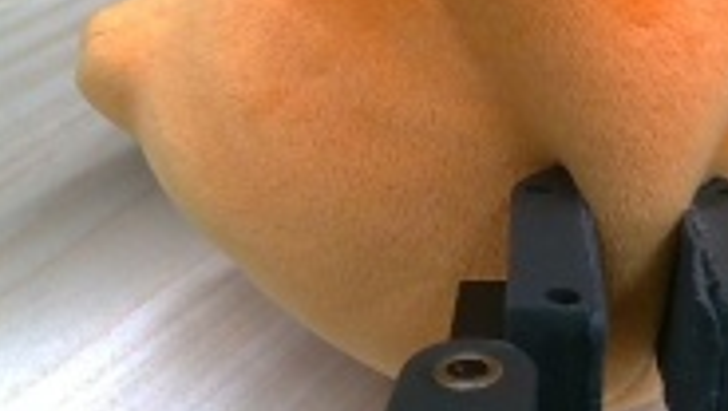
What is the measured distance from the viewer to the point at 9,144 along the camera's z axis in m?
0.20

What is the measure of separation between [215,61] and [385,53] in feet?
0.09

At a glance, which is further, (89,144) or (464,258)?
(89,144)

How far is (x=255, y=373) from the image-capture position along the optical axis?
0.17m

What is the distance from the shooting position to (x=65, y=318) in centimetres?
17.3

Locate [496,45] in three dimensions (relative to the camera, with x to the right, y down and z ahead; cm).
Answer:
(1.5, -1.8, 9.5)

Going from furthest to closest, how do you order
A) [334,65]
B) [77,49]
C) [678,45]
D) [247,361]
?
[77,49] > [247,361] > [334,65] > [678,45]

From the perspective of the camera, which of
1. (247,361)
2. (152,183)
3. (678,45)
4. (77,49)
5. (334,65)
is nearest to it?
(678,45)

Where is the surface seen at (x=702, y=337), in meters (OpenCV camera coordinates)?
(0.033, 0.013, 0.079)

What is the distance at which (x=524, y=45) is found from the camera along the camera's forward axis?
92mm

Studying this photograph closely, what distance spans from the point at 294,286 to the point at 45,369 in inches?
2.57

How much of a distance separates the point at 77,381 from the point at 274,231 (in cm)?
6.6

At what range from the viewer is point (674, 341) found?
90 mm

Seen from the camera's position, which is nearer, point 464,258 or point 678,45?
point 678,45

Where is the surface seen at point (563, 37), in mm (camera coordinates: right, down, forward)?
(21, -18, 89)

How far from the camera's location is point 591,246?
0.283 feet

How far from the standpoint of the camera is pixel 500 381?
0.231 feet

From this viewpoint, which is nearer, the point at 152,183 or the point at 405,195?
the point at 405,195

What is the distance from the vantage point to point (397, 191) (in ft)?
0.35

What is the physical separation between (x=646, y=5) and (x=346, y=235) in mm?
49

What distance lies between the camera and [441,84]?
0.10 metres

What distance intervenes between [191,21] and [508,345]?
74 mm
